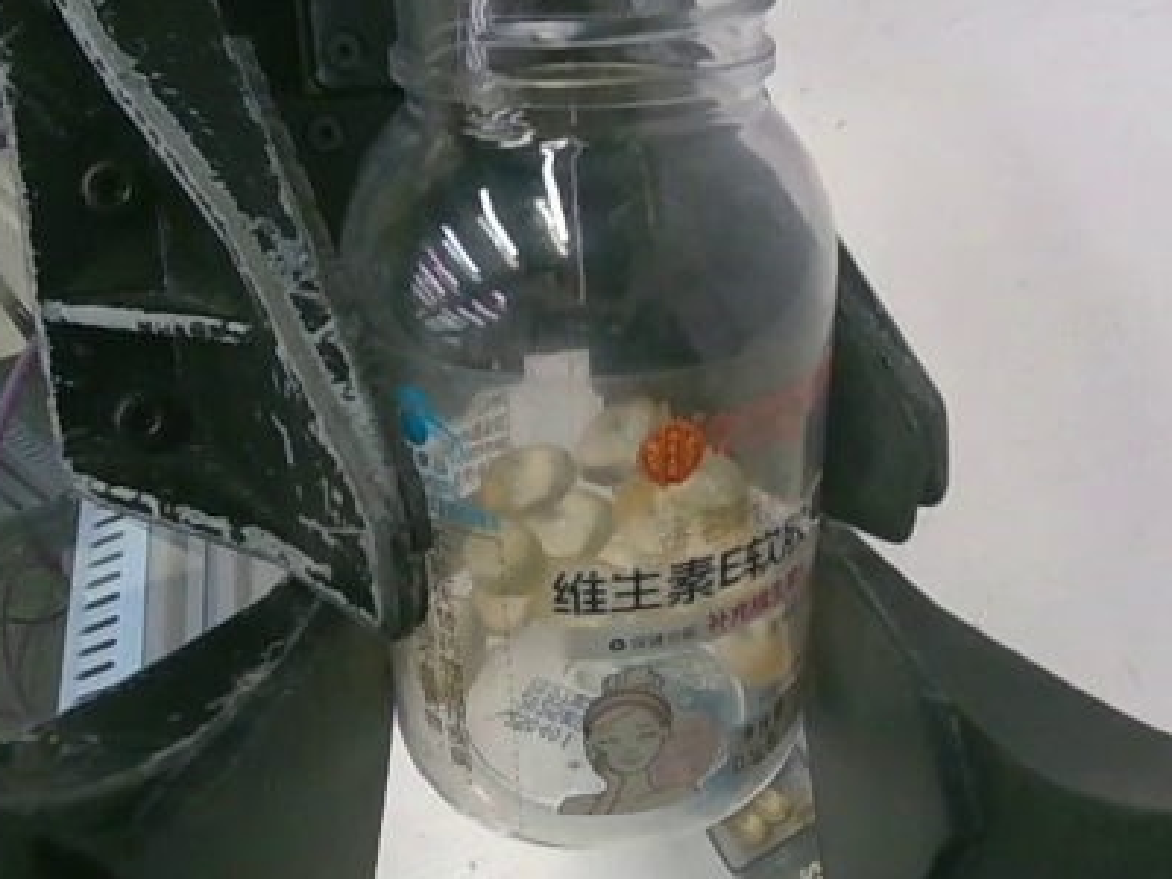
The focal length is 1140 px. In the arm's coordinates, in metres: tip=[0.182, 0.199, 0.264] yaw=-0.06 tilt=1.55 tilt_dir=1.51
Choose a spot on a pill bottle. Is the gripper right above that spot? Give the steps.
Pill bottle: at (590, 224)
Where the gripper would land: (605, 535)
Offset right in the picture ≈ 0.015 m
Offset up in the picture ≈ -0.008 m, after correcting for the viewing angle (in raw pixels, the point is above the landing spot)
Picture right, in the arm's axes = (cos(yaw), sin(yaw)) = (cos(-0.06), sin(-0.06)) = (0.998, -0.060)
Picture up, in the arm's axes = (-sin(yaw), cos(yaw)) = (0.060, 0.998)
Move = offset right × picture right + offset up × picture up = 0.015 × (0.998, -0.060) + (-0.008) × (0.060, 0.998) = (0.014, -0.009) m
Goal = tip + move = (0.182, 0.199) + (0.014, -0.009) = (0.196, 0.190) m
Length of the move = √(0.014² + (-0.009)²) = 0.017 m
Lined up (within 0.02 m)? 0.017 < 0.02, so yes
